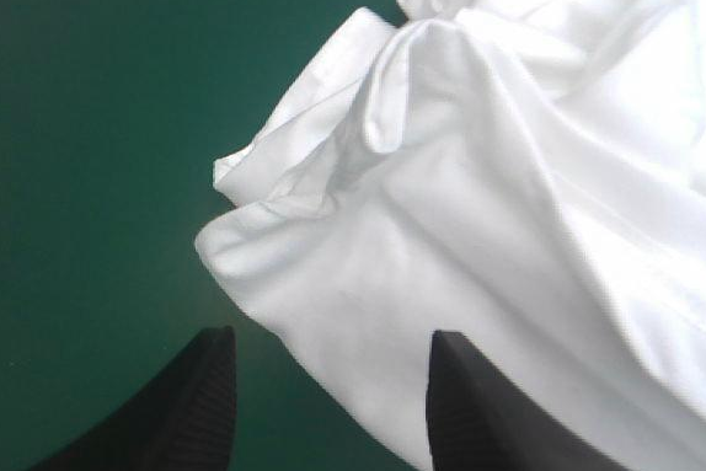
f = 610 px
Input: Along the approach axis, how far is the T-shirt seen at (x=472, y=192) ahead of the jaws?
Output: That'd be 10.8 cm.
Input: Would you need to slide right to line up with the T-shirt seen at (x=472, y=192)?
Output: Yes.
